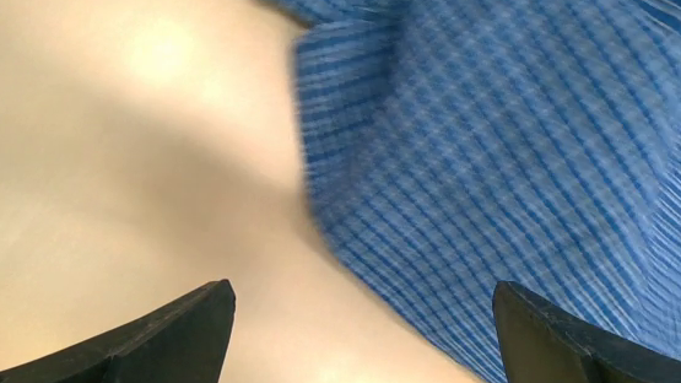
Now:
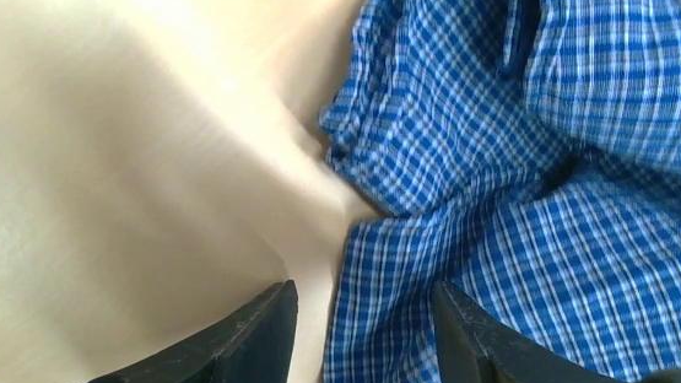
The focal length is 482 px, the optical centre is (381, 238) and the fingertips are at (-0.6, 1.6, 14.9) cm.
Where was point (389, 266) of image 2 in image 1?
[328, 67]
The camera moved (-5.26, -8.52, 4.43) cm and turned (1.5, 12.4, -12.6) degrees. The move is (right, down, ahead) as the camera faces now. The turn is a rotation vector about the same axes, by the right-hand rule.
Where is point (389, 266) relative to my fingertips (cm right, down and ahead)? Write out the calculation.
Match in image 1: (328, 67)
Lens distortion: small
Corrected for the turn = (328, 67) rotated by (-1.5, -12.4, 12.6) degrees = (259, 55)
Shift in y = 55 - 266 = -211 px
Pixels from centre = 55 - 238 = -183 px
Depth = (focal length × move down - pixels from centre × move ahead) / shift = (482 × (-8.52) - (-183) × 4.43) / (-211) = (-4106.64 - (-810.69)) / (-211) = -3295.95 / (-211) = 15.6 cm
Right of the camera = (x - centre x) × depth / focal length = (389 - 381) × 15.6 / 482 = 0.3 cm
Down from the camera = (y - centre y) × depth / focal length = (266 - 238) × 15.6 / 482 = 0.9 cm
From the fingertips = (right, down, depth) - fingertips = (0.3, 0.9, 15.6) - (-0.6, 1.6, 14.9) = (0.9, -0.7, 0.7) cm
Would the fingertips close on that exact spot? maybe
